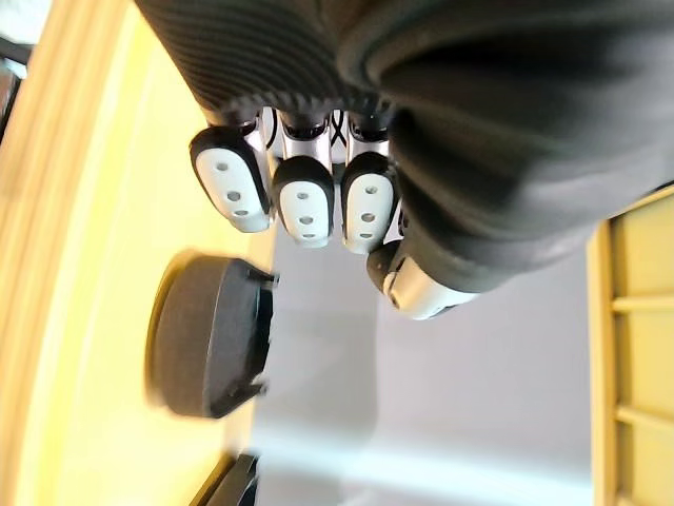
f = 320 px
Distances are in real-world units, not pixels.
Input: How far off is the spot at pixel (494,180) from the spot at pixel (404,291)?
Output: about 5.5 cm
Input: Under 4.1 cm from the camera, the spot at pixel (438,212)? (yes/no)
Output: no
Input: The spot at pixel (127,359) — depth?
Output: about 20.3 cm
